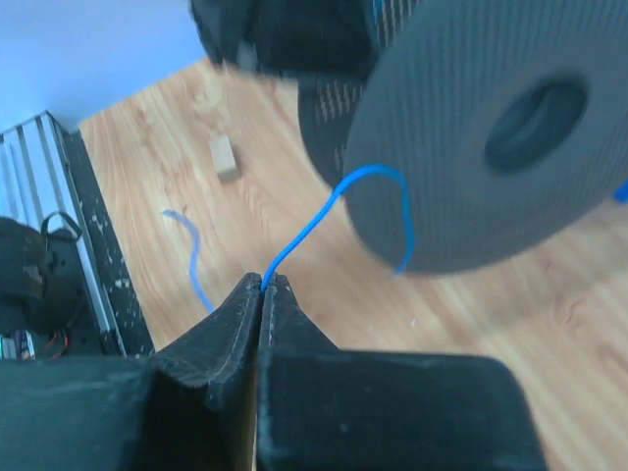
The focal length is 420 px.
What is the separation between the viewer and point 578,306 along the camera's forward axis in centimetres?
39.7

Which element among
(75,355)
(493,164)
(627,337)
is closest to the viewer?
(493,164)

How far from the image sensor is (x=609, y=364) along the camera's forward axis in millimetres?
375

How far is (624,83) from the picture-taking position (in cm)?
20.2

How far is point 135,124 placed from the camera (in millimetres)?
549

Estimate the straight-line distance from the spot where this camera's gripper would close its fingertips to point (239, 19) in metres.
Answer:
0.097

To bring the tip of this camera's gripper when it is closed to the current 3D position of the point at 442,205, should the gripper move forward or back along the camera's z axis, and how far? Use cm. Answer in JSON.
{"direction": "forward", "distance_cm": 6.8}

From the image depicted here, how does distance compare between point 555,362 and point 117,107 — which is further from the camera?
point 117,107

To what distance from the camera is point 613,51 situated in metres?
0.186

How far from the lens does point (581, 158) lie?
228mm

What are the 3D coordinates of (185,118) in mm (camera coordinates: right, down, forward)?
(-169, -155, 542)

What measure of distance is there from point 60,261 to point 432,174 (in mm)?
436

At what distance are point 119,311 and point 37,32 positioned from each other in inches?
14.27

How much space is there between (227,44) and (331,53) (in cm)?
5.8

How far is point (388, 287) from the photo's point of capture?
0.422 meters

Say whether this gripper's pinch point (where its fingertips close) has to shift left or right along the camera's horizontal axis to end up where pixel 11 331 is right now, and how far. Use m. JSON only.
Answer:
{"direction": "left", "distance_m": 0.249}

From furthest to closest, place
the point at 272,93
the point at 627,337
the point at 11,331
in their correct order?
the point at 272,93
the point at 627,337
the point at 11,331

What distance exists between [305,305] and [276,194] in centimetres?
13.4

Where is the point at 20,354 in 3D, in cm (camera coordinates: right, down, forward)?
(-31.6, 12.9, 42.4)

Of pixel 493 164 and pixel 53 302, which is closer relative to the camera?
pixel 493 164

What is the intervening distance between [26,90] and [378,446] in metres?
0.679

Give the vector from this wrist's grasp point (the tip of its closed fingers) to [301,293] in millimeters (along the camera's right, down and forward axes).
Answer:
(6, 42, 279)

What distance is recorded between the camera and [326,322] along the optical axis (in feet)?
1.357

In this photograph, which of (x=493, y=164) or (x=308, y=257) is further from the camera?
(x=308, y=257)

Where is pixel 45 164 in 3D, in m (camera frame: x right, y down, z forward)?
(-0.362, -0.096, 0.534)

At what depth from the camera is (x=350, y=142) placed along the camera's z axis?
17.2cm

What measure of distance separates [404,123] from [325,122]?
0.212 feet
